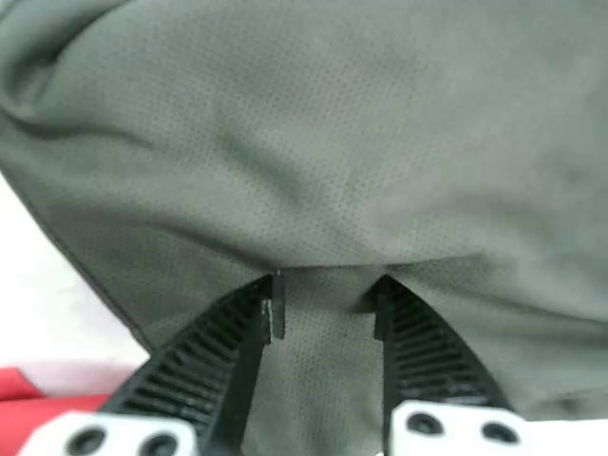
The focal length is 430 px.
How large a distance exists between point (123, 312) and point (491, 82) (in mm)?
124

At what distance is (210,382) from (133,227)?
0.053 m

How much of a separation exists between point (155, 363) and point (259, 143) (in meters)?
0.059

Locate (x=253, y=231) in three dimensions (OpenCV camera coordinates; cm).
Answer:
(-1.4, 0.1, 11.7)

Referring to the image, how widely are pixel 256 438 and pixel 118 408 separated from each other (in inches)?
3.07

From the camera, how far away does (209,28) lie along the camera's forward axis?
0.104 metres

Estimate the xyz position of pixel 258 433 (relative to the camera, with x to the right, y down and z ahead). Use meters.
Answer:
(-0.015, 0.069, 0.144)

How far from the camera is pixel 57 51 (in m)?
0.107

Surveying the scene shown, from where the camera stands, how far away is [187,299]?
12.6 centimetres

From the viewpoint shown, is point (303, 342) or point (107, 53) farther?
point (303, 342)

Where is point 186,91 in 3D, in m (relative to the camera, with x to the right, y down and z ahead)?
(-0.030, -0.035, 0.109)

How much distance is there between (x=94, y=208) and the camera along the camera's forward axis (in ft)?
0.379

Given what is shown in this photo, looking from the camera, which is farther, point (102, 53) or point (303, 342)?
point (303, 342)

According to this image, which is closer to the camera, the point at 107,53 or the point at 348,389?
the point at 107,53

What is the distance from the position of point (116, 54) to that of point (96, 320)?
74 mm

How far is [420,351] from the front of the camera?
0.094 m

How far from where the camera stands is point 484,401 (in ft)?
0.262

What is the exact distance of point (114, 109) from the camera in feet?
0.357

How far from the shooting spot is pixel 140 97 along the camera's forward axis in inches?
4.27

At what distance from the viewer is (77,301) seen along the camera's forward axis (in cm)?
12.4

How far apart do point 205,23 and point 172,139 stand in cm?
2.9
